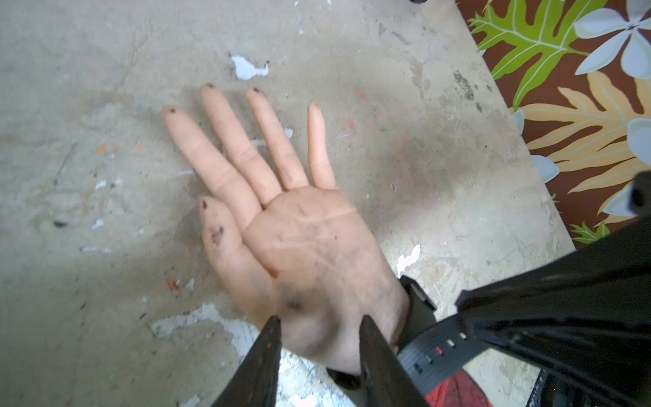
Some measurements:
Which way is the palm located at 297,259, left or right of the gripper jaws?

left

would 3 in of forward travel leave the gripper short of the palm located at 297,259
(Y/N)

N.

